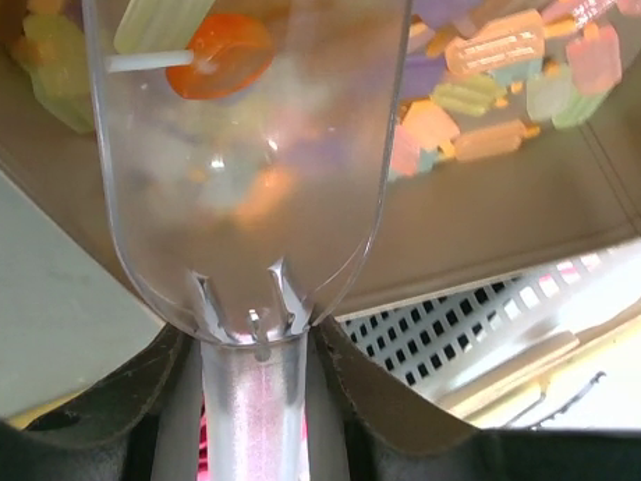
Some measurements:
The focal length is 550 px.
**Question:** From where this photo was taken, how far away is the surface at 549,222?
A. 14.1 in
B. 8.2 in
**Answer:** B

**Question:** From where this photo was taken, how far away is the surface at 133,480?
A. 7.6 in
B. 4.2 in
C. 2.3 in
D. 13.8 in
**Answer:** C

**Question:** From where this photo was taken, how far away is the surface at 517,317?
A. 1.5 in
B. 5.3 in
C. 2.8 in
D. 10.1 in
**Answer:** D

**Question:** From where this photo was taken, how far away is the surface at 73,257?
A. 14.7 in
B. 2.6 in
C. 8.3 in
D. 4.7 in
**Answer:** C

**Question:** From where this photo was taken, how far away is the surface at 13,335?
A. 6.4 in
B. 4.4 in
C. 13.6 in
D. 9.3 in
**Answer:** D

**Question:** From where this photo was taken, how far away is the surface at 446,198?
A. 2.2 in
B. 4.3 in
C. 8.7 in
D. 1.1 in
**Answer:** C

